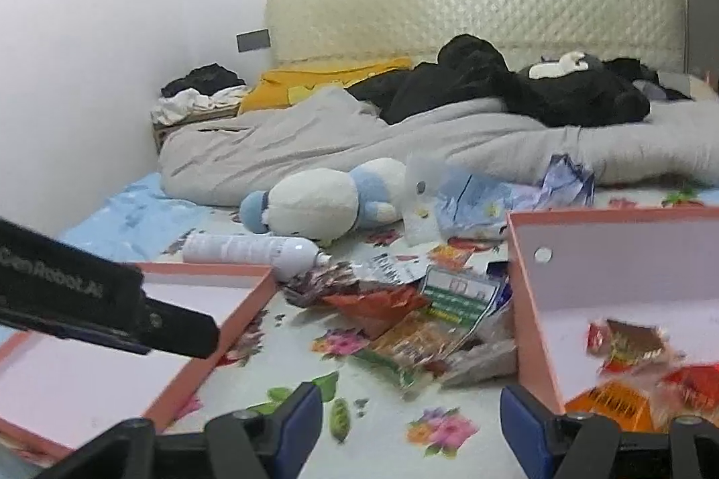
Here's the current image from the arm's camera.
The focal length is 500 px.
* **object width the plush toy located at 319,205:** 4.2 inches
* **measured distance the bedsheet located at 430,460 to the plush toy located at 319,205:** 16.0 inches
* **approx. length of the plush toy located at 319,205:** 9.6 inches
